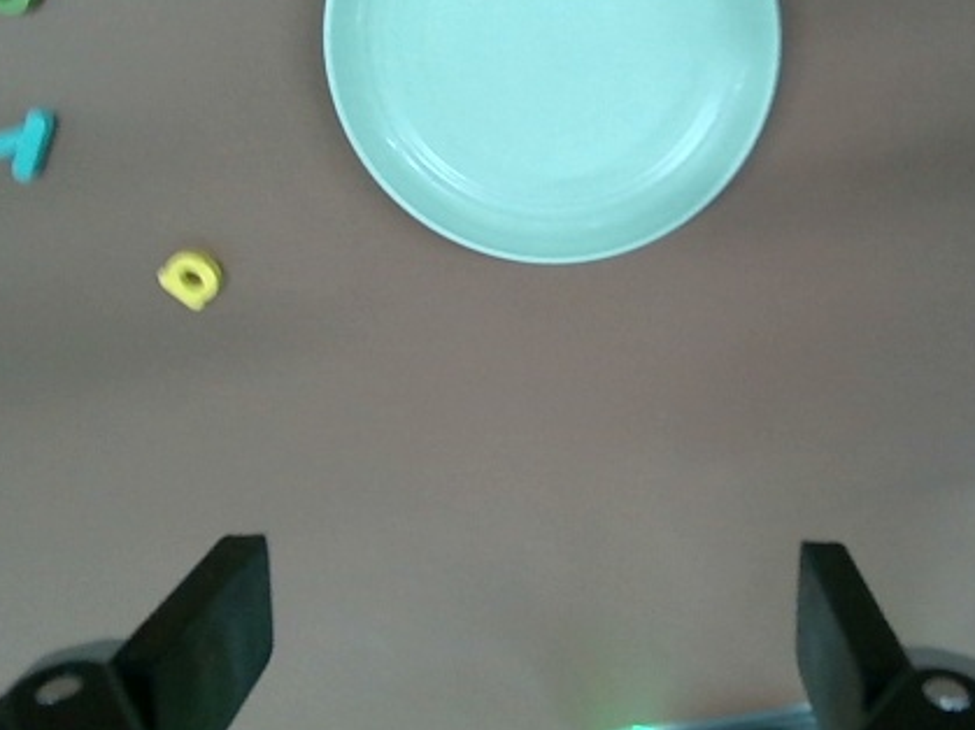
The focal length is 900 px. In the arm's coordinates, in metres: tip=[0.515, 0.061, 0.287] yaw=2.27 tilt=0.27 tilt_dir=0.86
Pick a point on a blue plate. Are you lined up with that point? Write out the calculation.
Blue plate: at (557, 33)
Where the gripper would land: (544, 136)
Error right in the image ≈ 0.007 m
Error up in the image ≈ 0.049 m
Image right, in the arm's axes = (cos(yaw), sin(yaw)) = (cos(2.27), sin(2.27)) = (-0.644, 0.765)
Image up, in the arm's axes = (-sin(yaw), cos(yaw)) = (-0.765, -0.644)
Move = error right × image right + error up × image up = 0.007 × (-0.644, 0.765) + 0.049 × (-0.765, -0.644) = (-0.042, -0.026) m
Goal = tip + move = (0.515, 0.061) + (-0.042, -0.026) = (0.473, 0.035) m
Length of the move = √((-0.042)² + (-0.026)²) = 0.049 m
Lined up (within 0.02 m)? 0.049 ≥ 0.02, so no
